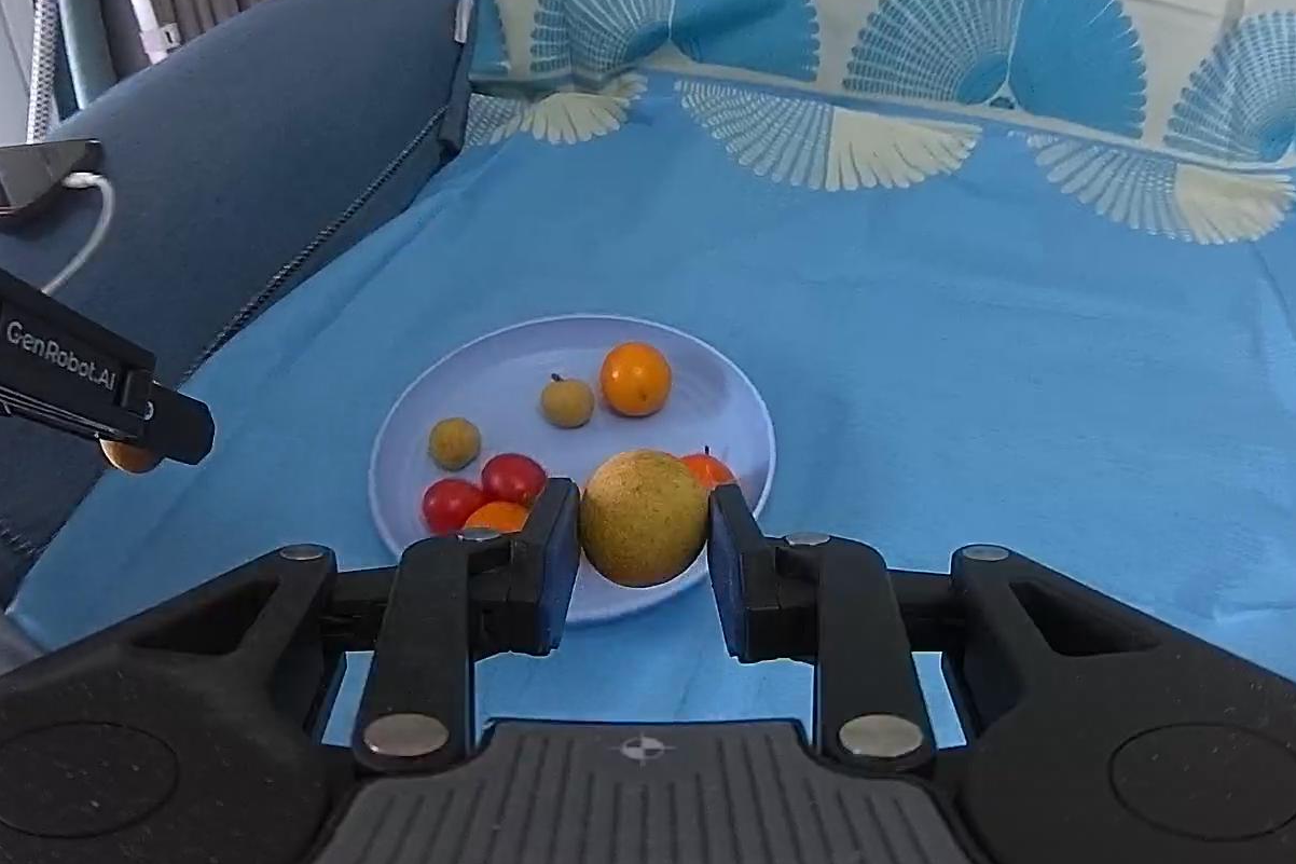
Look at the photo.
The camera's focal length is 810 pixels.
narrower than 2 cm, the larger orange fruit near (x=633, y=374)?
Answer:
Nope
Please report the distance between the lens and the larger yellow-green fruit near (x=645, y=506). Report lengths in cm. No need to be exact. Just the number.
Answer:
12
Compute the depth of the pale blue plate in camera coordinates. Report lengths in cm. No need to be exact. Just the number.
Answer:
43
